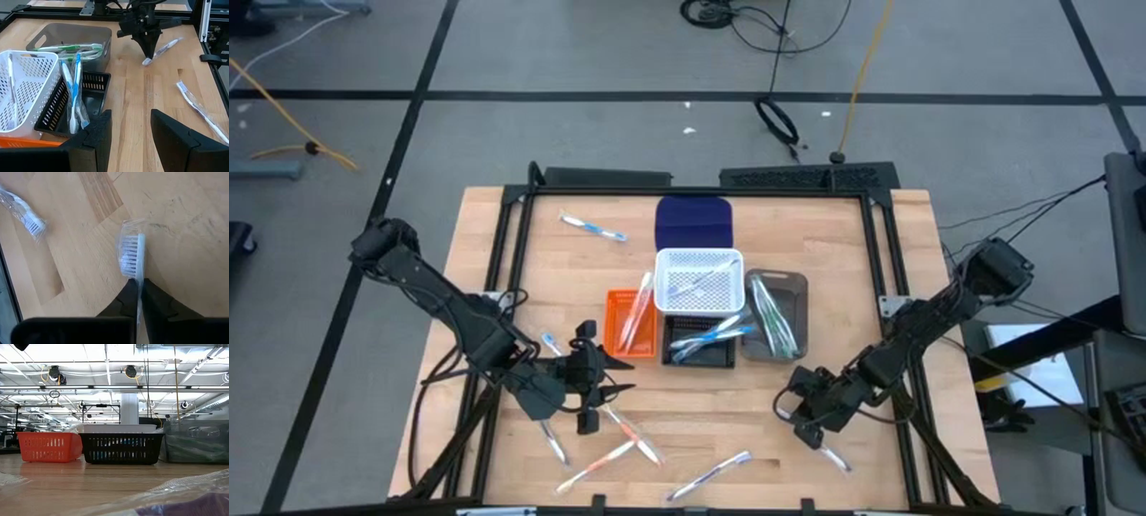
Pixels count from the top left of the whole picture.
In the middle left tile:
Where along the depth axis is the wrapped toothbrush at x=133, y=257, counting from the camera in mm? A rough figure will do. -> approx. 105 mm
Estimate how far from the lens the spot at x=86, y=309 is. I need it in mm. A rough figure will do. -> approx. 139 mm
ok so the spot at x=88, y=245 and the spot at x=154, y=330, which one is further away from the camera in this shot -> the spot at x=88, y=245
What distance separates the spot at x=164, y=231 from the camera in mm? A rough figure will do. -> approx. 98 mm
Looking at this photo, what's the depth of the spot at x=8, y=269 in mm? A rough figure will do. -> approx. 216 mm
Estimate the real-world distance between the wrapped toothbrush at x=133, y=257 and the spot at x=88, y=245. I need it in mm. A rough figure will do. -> approx. 46 mm
